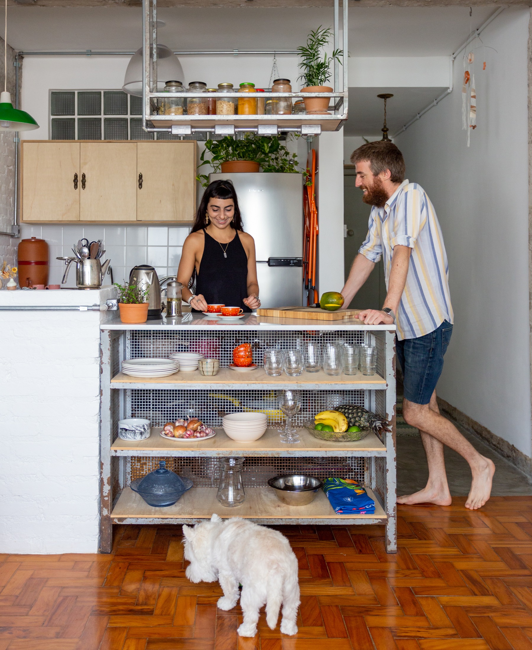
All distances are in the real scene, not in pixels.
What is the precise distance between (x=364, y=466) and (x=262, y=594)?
120cm

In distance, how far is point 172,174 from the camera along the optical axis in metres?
4.79

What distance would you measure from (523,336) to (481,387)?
873 mm

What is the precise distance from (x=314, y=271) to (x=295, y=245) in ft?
0.82

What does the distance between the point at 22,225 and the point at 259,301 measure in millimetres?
2566

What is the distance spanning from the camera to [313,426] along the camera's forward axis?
2.79 metres

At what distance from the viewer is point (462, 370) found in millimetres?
5027

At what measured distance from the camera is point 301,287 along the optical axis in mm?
4672

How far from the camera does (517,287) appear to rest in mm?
3885

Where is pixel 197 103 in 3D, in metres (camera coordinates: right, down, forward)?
(-0.35, -1.13, 3.11)

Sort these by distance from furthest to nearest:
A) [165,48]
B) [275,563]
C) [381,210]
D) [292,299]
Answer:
[292,299], [165,48], [381,210], [275,563]

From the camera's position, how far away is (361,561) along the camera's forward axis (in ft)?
8.39

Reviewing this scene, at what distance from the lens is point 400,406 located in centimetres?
562

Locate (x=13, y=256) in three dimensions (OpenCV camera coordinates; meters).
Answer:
(-2.12, -0.58, 5.09)

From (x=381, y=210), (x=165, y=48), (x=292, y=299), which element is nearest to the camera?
(x=381, y=210)

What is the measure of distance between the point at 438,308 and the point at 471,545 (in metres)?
1.09

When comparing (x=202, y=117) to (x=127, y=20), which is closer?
(x=202, y=117)

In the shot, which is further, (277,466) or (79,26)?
(79,26)

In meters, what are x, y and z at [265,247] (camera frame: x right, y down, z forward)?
(0.00, -0.59, 4.66)

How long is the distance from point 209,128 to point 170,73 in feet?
2.48

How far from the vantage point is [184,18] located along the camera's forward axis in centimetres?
430

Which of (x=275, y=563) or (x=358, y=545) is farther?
(x=358, y=545)

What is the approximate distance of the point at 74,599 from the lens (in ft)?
7.34
